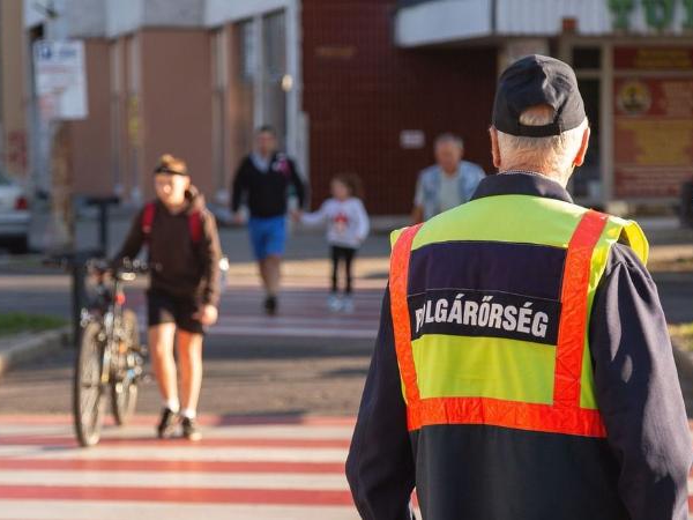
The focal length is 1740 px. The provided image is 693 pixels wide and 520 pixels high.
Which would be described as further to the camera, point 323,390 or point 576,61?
point 576,61

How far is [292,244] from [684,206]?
23.8 ft

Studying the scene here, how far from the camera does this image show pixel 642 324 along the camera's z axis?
3.36 metres

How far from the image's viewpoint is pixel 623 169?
2903 cm

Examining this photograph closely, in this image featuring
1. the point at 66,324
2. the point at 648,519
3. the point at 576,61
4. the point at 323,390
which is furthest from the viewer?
the point at 576,61

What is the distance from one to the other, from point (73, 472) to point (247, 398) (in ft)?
9.57

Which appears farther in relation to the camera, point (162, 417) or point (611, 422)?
point (162, 417)

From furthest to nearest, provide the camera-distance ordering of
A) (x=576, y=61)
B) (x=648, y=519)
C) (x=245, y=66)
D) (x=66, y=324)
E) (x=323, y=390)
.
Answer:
(x=245, y=66), (x=576, y=61), (x=66, y=324), (x=323, y=390), (x=648, y=519)

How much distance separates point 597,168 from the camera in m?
29.1

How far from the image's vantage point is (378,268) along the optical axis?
23.0 metres

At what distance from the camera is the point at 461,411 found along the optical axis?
3.47 m

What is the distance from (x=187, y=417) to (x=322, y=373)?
298 cm

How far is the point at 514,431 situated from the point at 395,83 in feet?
87.5

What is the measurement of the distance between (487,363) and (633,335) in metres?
0.30

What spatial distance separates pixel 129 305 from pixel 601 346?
51.3 ft

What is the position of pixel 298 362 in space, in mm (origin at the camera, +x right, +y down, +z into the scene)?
(-382, 815, 13826)

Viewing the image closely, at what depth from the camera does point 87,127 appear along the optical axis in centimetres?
4278

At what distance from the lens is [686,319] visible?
16456mm

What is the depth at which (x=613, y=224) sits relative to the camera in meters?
3.45

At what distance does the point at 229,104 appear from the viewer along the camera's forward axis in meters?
34.8

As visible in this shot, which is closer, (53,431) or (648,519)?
(648,519)

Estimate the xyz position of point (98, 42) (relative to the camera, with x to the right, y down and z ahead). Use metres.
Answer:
(-6.06, -5.33, 42.44)

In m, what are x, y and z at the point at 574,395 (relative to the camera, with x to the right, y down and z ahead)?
(0.44, 0.26, 3.37)
